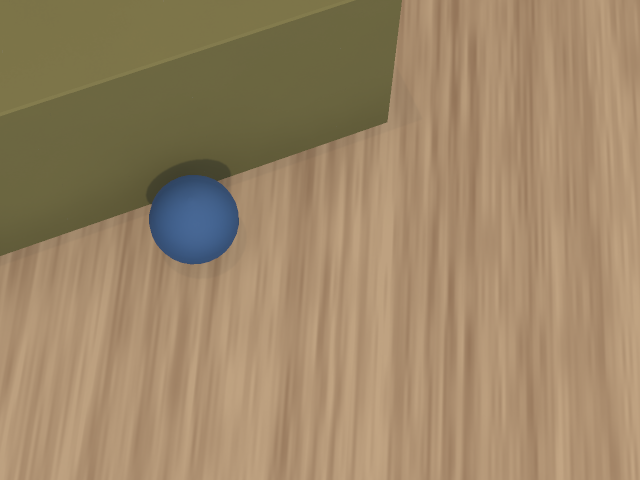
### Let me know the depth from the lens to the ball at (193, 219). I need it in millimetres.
458 millimeters

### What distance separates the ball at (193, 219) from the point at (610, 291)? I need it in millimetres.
167 millimeters

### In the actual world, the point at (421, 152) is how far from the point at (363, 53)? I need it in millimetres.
67 millimeters

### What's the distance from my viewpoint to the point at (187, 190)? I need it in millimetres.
462 millimeters

